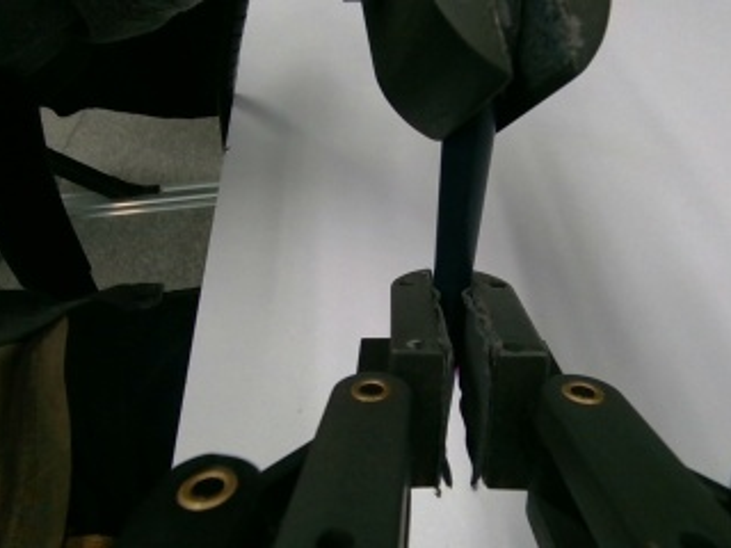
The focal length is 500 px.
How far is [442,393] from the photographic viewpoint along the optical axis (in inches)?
2.99

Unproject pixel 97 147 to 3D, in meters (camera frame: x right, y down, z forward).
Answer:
(-0.664, -0.316, 1.273)

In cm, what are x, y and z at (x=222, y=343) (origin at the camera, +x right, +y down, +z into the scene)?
(-5.7, 2.8, 20.4)

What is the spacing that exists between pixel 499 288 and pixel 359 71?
0.868ft

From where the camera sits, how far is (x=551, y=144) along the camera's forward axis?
0.863 ft

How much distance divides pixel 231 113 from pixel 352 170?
0.309ft

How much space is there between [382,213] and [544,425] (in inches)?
7.20

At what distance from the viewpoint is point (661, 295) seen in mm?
198

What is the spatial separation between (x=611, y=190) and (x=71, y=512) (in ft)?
1.041

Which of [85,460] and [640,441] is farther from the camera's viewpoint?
[85,460]

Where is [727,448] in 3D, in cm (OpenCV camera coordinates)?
(12.2, 5.9, 15.8)

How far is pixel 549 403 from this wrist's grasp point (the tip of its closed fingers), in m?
0.047

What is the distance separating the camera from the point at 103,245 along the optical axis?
105.7 cm

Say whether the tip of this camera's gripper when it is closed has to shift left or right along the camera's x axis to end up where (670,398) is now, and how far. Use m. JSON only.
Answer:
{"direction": "right", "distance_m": 0.093}

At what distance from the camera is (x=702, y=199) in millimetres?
227

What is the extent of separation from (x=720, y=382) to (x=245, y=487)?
0.605ft

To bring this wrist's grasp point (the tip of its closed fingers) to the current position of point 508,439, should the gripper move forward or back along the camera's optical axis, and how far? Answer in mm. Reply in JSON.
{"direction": "back", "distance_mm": 36}

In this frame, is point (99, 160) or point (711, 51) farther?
point (99, 160)

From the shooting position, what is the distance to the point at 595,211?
23.0cm

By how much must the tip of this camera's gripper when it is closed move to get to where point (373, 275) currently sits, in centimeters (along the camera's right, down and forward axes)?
(-1.2, -0.6, 10.8)

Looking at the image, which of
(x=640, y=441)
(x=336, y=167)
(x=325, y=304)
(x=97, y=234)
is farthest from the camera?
(x=97, y=234)

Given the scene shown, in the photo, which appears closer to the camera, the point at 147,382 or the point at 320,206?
the point at 320,206

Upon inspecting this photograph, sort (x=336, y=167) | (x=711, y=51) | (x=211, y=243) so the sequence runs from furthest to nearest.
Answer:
1. (x=711, y=51)
2. (x=336, y=167)
3. (x=211, y=243)

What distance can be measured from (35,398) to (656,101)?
0.385m

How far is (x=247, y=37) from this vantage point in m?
0.358

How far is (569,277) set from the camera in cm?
20.8

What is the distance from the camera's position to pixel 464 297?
3.69 inches
